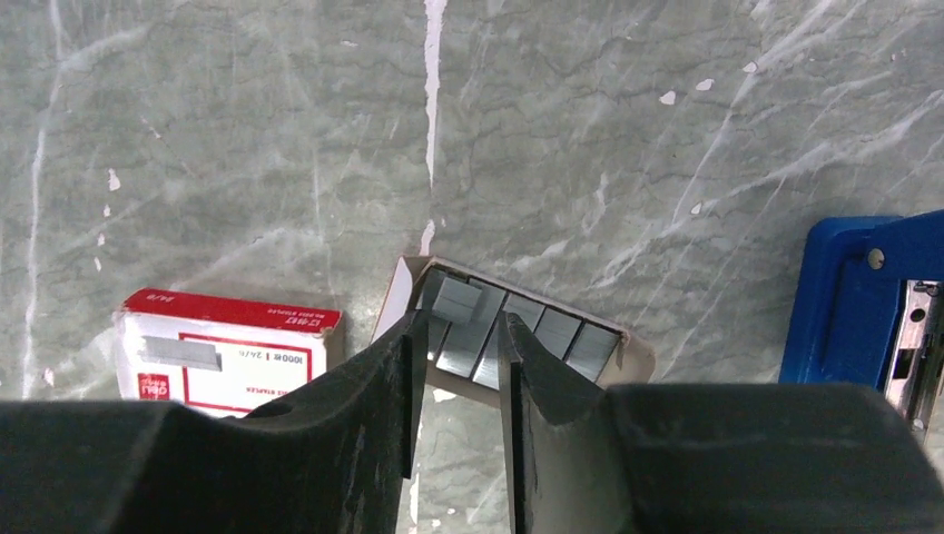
Say whether the arm needs to shift left or right to align with the blue stapler @ (866, 323).
The blue stapler @ (866, 323)? right.
Robot, how far are your fingertips from the red-and-white box @ (214, 353)?
About 8.0 centimetres from the red-and-white box @ (214, 353).
